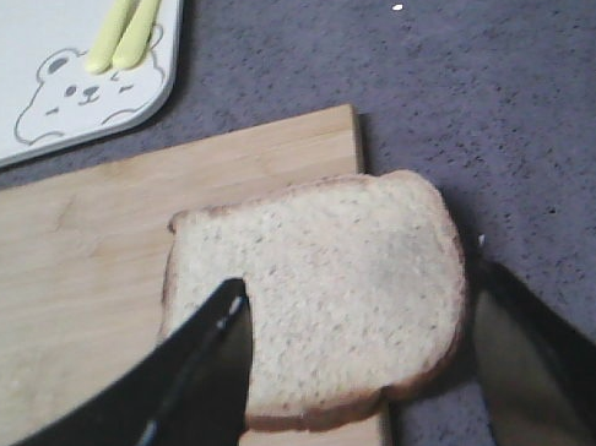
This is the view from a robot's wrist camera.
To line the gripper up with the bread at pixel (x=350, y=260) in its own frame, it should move 0.6 cm left and 6.6 cm down.
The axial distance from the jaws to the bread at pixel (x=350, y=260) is 13.2 cm.
